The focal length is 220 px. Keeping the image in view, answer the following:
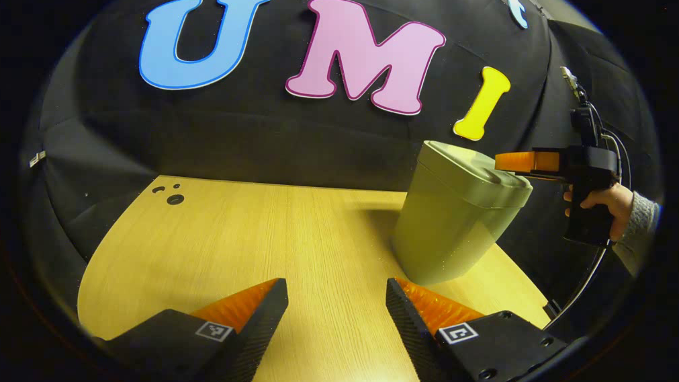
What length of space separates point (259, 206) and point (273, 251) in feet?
0.579

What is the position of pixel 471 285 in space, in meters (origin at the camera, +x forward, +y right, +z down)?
(0.419, 0.334, 0.272)

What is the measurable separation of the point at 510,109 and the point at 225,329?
3.009 feet

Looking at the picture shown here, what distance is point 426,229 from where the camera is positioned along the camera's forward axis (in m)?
0.374

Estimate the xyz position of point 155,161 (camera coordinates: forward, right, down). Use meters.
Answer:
(0.450, -0.535, -0.095)

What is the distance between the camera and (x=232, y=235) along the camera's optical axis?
427mm

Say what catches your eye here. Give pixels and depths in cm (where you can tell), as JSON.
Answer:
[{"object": "grey sleeve", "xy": [639, 225]}, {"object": "tabletop", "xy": [252, 234], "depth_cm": 44.6}, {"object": "pale green garbage bin", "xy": [450, 221], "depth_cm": 31.8}]

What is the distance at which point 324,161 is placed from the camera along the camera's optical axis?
0.579 m

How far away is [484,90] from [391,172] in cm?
43.4

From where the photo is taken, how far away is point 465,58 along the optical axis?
0.415 meters

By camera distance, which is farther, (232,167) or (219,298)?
(232,167)

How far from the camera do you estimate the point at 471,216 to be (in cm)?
29.4

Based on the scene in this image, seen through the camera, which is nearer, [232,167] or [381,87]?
[381,87]

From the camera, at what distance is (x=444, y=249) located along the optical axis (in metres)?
0.338

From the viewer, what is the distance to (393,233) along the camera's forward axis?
1.629 ft

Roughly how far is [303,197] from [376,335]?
45.7cm

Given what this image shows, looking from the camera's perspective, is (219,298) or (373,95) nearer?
(219,298)

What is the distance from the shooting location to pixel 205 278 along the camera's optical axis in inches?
12.21
